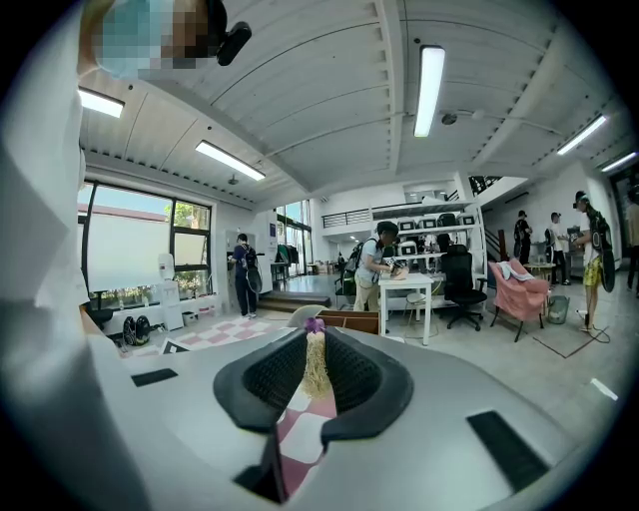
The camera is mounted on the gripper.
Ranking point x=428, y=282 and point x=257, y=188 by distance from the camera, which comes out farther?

Point x=257, y=188

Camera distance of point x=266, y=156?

7 feet

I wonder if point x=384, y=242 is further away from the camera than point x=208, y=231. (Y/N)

N

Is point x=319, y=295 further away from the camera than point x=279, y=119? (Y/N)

Y

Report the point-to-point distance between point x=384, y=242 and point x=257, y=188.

10 feet

